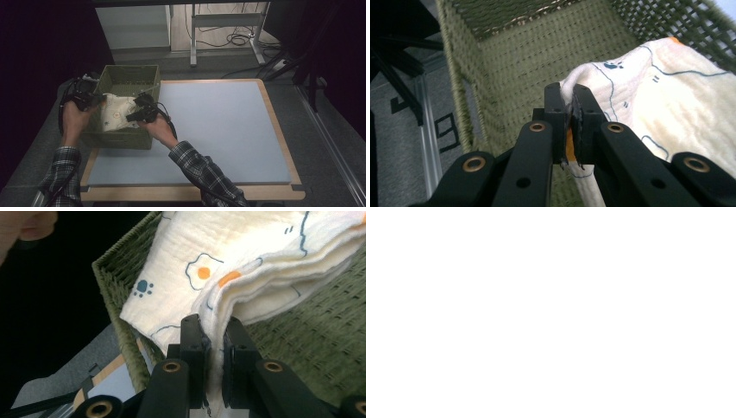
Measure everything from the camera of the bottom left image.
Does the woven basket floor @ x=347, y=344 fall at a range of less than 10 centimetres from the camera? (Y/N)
N
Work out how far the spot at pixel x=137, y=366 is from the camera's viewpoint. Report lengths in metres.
About 0.140 metres from the camera.
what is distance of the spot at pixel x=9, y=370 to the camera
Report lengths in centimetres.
It's 111.0 centimetres away.
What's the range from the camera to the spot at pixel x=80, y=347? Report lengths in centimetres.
Close to 121.6 centimetres.
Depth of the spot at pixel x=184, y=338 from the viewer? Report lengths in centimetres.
It's about 8.5 centimetres away.
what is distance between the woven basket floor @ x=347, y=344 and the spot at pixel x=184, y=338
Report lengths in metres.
My estimate is 0.180 metres.
